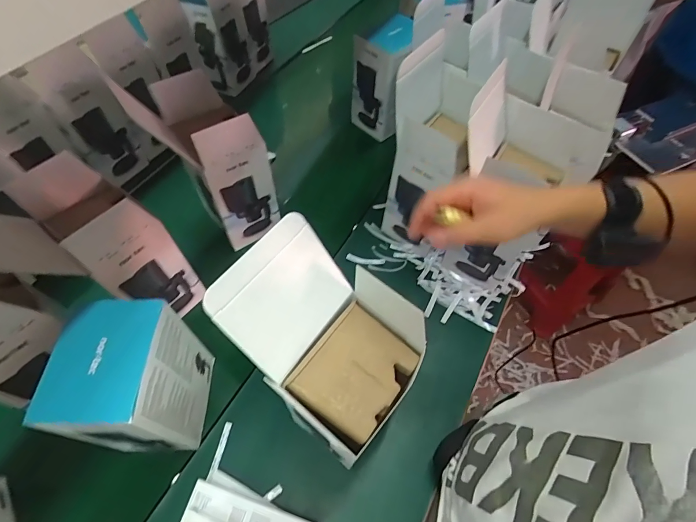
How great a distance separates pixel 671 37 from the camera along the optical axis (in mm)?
873

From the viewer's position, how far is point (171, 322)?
50.1 centimetres

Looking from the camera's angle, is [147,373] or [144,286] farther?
[144,286]

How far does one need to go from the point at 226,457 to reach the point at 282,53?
1.143 meters

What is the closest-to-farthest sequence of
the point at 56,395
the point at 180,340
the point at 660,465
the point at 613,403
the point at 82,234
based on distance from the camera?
the point at 660,465 → the point at 613,403 → the point at 56,395 → the point at 82,234 → the point at 180,340

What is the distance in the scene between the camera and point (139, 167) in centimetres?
88.8

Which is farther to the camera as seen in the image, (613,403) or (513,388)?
(513,388)

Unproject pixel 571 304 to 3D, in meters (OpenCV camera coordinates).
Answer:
(0.883, 0.173, 1.485)

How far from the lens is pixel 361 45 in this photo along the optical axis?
32.43 inches

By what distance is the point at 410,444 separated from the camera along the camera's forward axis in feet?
2.042

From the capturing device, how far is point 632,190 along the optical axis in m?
0.375

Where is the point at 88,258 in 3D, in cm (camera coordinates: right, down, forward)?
(-33.9, -0.3, 49.2)

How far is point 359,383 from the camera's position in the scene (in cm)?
43.7

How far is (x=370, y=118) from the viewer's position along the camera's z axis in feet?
3.193

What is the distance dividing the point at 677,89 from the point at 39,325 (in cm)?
144.5

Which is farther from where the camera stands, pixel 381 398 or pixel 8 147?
pixel 8 147

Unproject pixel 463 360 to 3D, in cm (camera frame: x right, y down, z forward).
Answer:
(21.1, 18.2, 68.7)

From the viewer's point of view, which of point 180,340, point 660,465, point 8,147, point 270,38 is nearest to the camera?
point 660,465

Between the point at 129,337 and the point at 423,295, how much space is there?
0.505 m

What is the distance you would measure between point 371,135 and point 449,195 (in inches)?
27.49

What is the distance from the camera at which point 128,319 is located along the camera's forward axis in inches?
18.48

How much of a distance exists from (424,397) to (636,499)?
418 mm

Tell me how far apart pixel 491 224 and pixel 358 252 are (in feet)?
1.420
